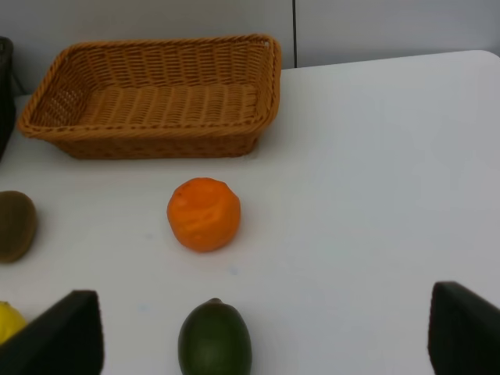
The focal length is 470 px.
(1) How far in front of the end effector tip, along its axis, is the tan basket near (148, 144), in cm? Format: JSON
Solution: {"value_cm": 41.5}
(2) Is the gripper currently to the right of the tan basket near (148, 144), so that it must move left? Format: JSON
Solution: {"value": true}
